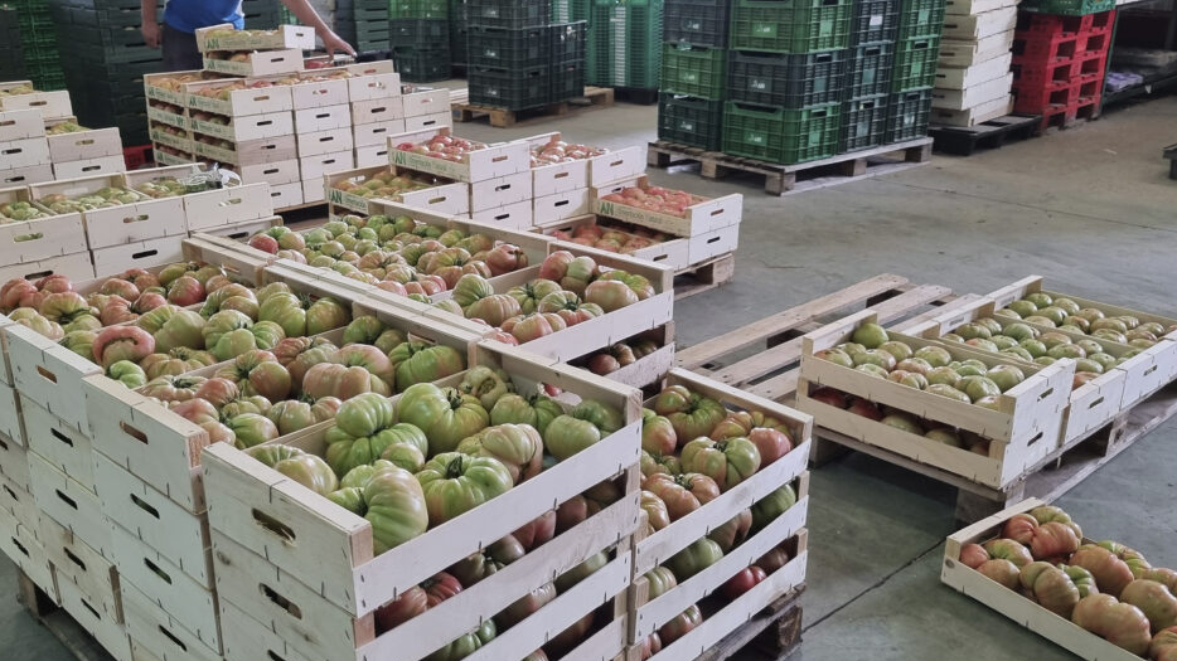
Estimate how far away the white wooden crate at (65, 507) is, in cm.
299.2
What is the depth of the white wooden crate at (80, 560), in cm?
309.2
